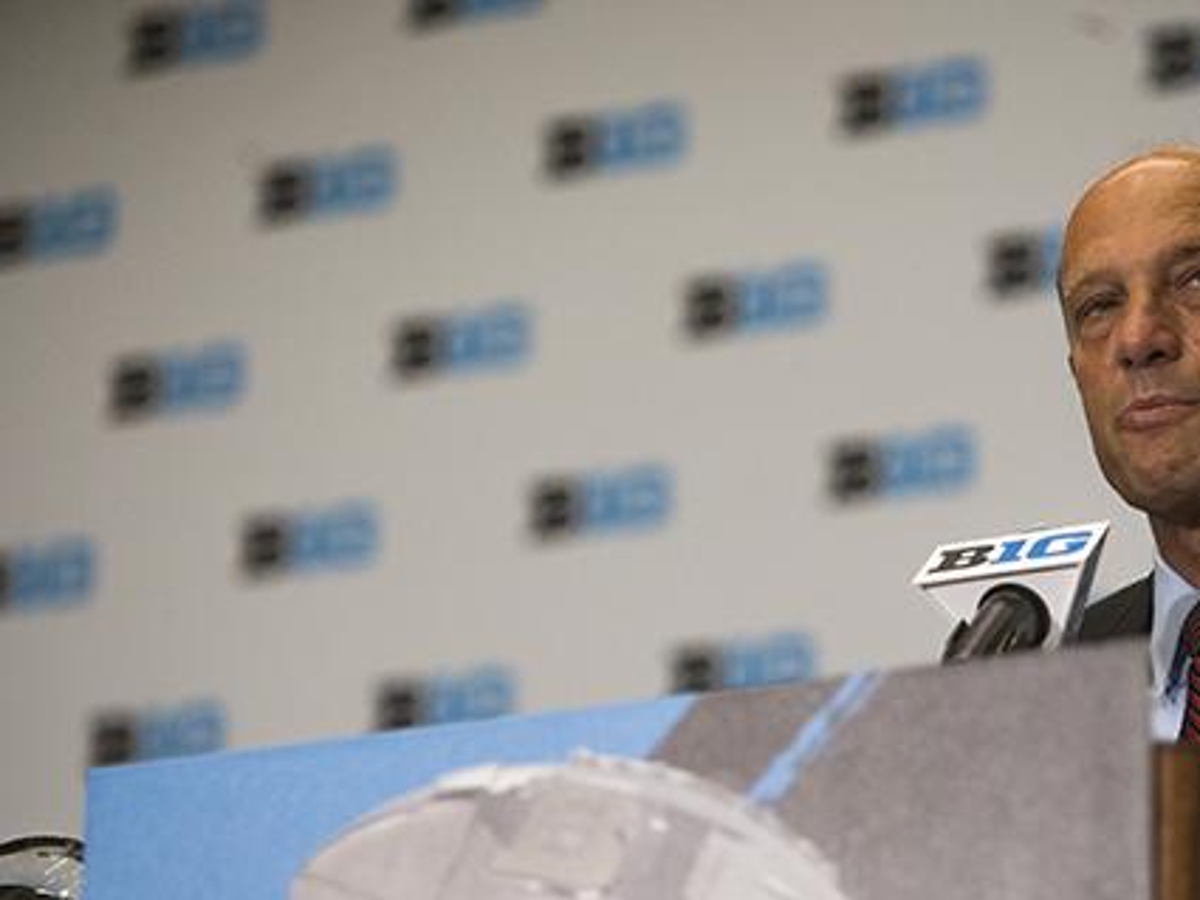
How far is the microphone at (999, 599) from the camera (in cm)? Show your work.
Edges: (912, 580), (1102, 552)
Physical span parallel to the image plane ~ 11.8 cm
Apparent span = sqrt((1102 - 912)**2 + (580 - 552)**2) = 192 px
Focal length ~ 5440 px
Distance from the camera = focal length * physical span / apparent span = 5440 * 11.8 / 192 = 334.3 cm
